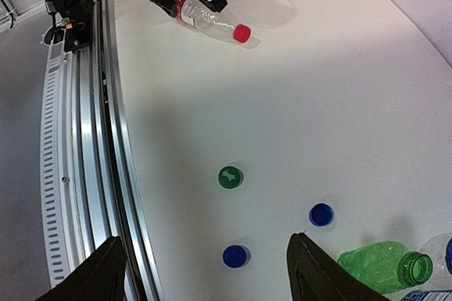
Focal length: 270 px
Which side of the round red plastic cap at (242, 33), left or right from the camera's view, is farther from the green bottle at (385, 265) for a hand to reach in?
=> left
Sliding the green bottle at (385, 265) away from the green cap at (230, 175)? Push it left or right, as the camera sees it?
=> right
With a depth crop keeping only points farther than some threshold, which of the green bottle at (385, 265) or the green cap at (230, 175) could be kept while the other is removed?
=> the green cap
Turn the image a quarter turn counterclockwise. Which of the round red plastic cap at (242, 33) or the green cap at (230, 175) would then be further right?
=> the green cap
